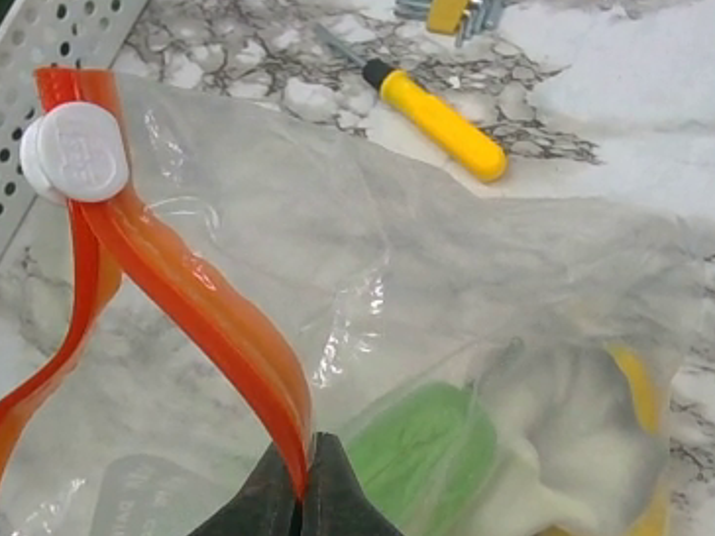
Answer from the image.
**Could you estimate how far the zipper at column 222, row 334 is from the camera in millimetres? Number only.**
111

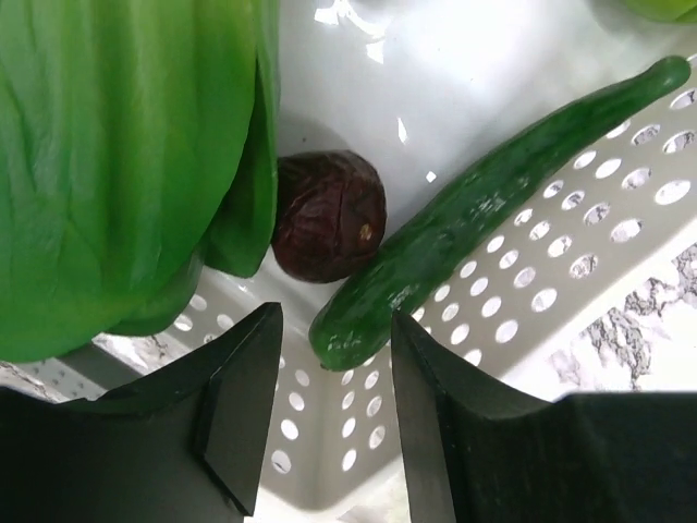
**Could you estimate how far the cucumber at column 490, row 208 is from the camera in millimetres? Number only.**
163

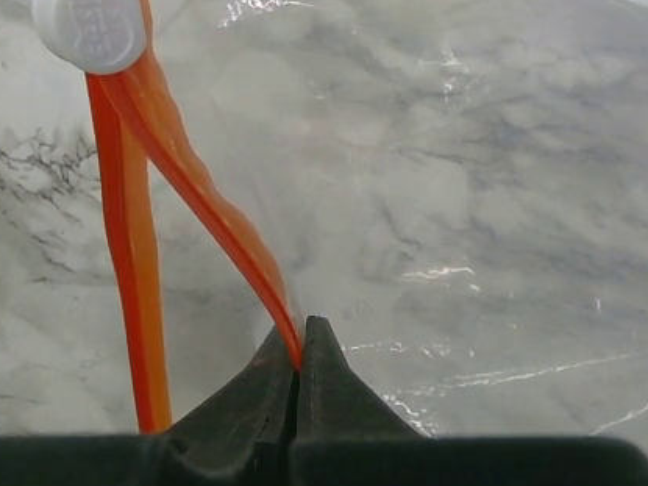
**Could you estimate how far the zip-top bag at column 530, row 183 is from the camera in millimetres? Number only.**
266

